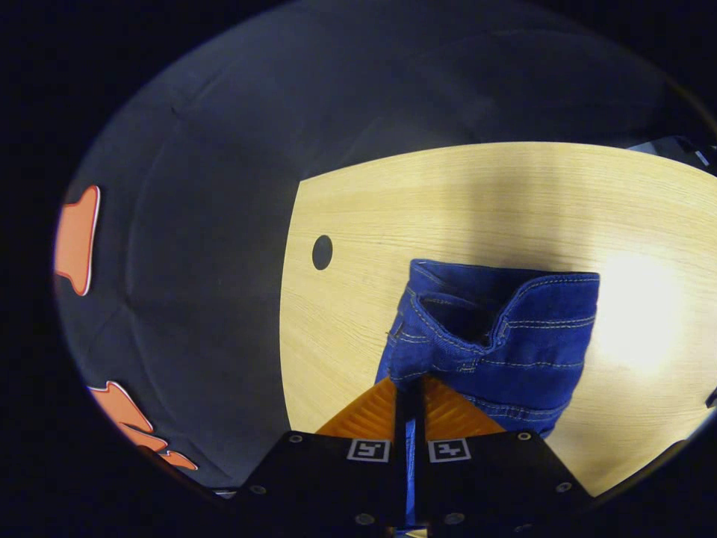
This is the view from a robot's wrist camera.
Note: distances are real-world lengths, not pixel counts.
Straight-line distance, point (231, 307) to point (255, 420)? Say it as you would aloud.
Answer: Thirty-two centimetres.
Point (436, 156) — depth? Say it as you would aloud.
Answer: Twenty-two centimetres.
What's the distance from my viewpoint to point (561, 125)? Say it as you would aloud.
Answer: Thirty-seven centimetres.
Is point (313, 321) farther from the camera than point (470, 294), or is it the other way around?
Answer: Point (313, 321).
